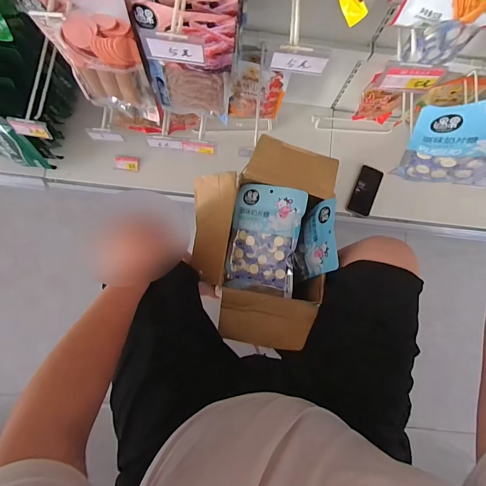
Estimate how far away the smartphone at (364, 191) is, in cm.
104.4
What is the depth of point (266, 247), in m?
0.71
